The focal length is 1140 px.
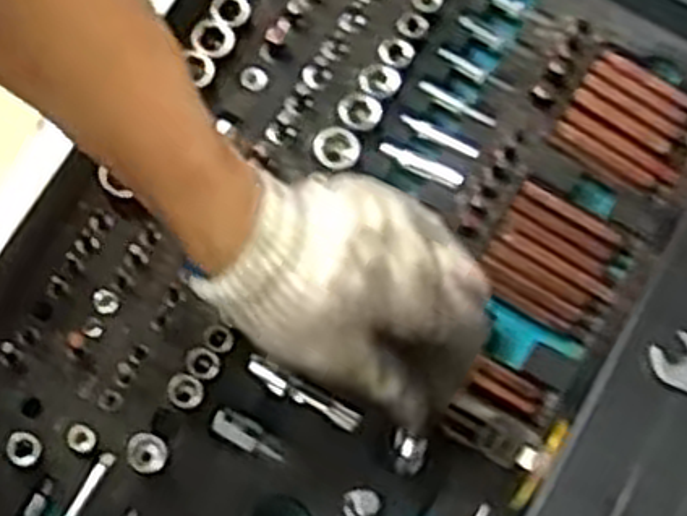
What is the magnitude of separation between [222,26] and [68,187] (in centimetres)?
13.2

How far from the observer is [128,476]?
23.10 inches

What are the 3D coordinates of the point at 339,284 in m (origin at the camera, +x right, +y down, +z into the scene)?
(-0.003, 0.012, 0.495)

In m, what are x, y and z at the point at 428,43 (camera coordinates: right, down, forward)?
(0.046, -0.124, 0.702)

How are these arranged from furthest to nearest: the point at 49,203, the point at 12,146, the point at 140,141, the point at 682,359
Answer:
the point at 12,146 → the point at 49,203 → the point at 682,359 → the point at 140,141

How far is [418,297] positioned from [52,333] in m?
0.21

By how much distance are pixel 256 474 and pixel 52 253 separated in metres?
0.17

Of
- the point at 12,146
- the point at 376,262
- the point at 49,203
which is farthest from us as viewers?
the point at 12,146

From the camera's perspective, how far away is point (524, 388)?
64.7 centimetres

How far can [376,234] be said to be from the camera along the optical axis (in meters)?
0.51

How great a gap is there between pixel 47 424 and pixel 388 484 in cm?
18.4

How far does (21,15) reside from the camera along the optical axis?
0.40m

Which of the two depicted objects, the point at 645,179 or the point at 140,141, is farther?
the point at 645,179

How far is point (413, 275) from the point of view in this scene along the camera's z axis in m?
0.51

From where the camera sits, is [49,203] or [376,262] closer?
[376,262]

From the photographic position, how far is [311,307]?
1.631 feet

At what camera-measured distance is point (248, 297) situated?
49.9cm

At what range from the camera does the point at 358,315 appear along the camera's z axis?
1.658ft

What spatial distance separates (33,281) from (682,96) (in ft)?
1.28

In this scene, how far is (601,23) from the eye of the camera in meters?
0.73

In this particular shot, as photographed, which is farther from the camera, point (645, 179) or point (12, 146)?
point (12, 146)

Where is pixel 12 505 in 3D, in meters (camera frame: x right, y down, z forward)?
(-0.172, 0.128, 0.571)

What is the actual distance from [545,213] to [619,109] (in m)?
0.08
